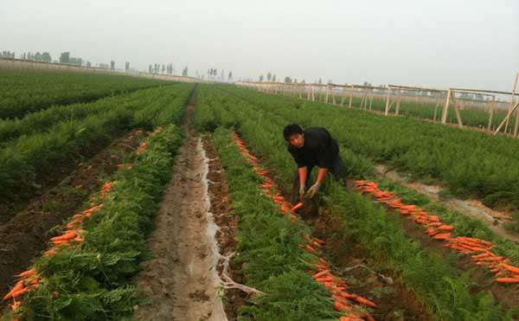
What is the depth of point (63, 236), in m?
4.555
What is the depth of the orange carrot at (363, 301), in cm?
374.8
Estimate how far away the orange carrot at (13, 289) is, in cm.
354.5
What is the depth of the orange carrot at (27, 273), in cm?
377.5
